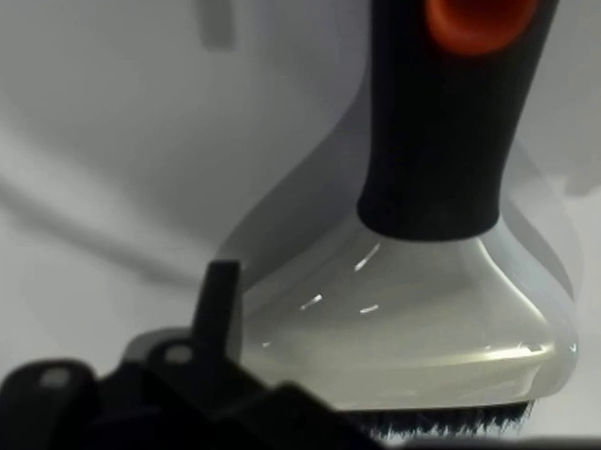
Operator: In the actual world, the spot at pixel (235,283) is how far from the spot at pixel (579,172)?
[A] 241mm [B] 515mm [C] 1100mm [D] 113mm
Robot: [D]
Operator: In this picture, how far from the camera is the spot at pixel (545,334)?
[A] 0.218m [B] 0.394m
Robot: [A]
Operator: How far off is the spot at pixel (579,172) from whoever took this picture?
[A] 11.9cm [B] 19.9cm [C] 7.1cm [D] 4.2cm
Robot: [B]
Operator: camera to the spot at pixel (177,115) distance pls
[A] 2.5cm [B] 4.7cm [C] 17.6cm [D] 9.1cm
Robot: [C]
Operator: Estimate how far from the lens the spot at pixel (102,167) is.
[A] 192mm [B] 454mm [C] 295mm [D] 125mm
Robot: [A]
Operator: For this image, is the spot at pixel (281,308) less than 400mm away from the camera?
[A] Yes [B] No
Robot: [A]
